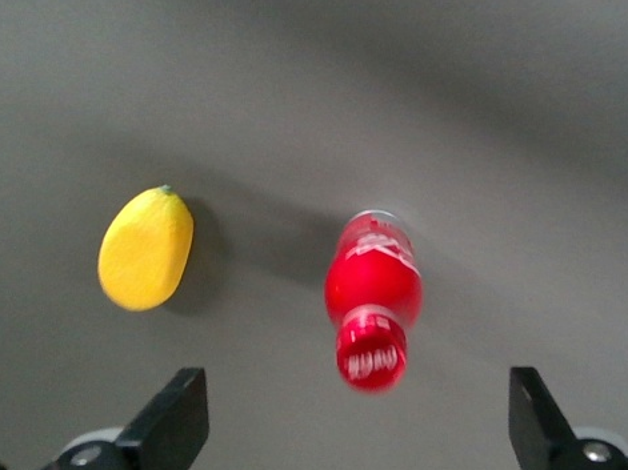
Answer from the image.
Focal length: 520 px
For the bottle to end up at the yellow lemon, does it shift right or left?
left

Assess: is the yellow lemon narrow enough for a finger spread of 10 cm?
yes

